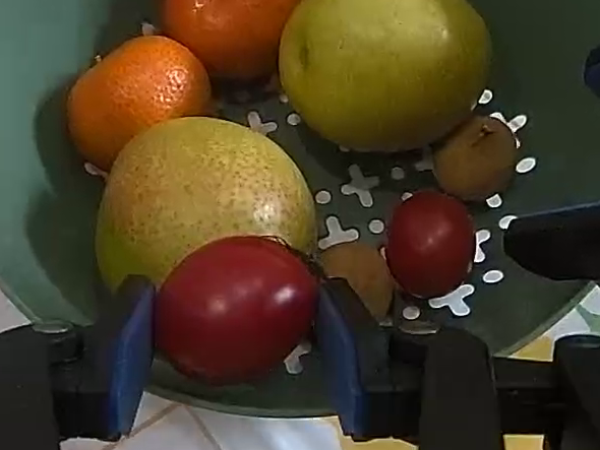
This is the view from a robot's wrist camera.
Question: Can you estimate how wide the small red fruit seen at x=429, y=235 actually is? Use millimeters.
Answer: About 26 millimeters.

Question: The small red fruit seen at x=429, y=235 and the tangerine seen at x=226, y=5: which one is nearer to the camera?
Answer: The small red fruit.

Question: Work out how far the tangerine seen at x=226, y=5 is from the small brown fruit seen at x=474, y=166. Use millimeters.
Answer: About 96 millimeters.

